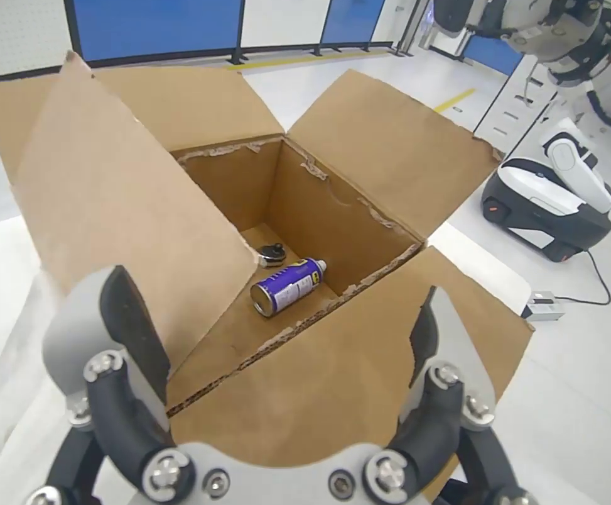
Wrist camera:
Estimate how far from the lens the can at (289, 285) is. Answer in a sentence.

The camera is separated from the can at (289, 285) by 37.0 centimetres.

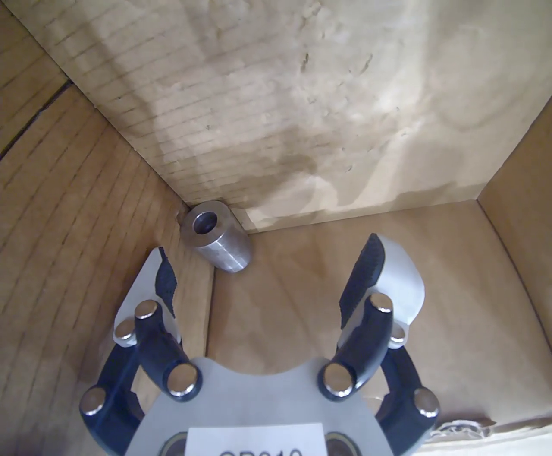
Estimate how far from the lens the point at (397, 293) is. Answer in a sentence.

The camera is separated from the point at (397, 293) by 8.1 centimetres.

